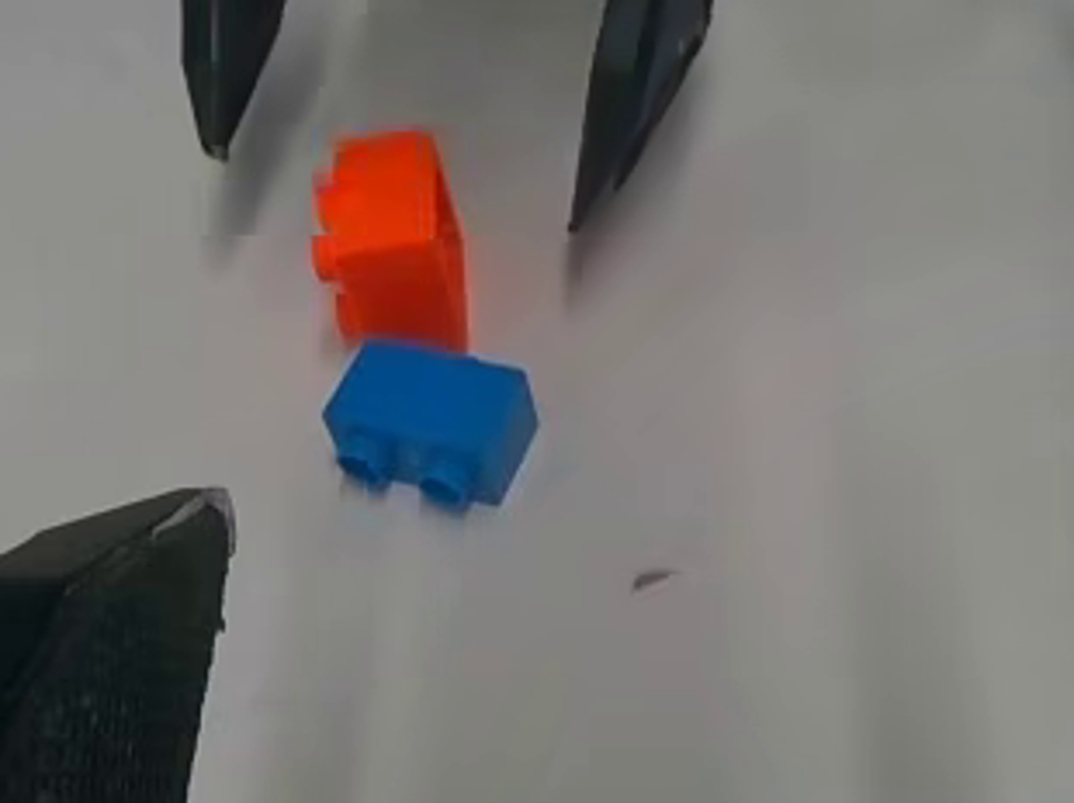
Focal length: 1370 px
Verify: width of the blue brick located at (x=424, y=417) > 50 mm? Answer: nope
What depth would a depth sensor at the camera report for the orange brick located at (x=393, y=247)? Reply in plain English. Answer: The picture puts the orange brick located at (x=393, y=247) at a depth of 232 mm.
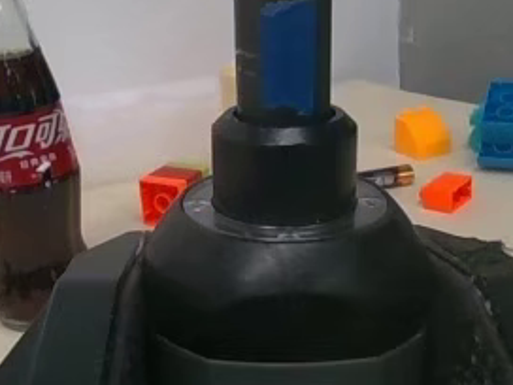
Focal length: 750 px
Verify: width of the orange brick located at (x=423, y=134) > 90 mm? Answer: nope
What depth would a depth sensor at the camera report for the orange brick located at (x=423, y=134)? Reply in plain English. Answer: The picture puts the orange brick located at (x=423, y=134) at a depth of 556 mm.
